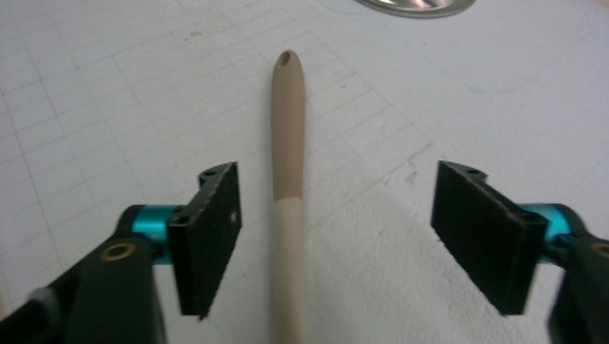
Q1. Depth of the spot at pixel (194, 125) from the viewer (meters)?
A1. 0.203 meters

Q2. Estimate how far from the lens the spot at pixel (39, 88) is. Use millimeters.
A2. 215 millimeters

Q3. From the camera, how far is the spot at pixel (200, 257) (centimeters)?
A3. 7.0 centimeters

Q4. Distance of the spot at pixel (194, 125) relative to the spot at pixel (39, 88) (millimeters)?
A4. 116 millimeters

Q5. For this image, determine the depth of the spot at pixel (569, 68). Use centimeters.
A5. 24.9 centimeters

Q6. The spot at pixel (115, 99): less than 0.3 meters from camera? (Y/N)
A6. Y

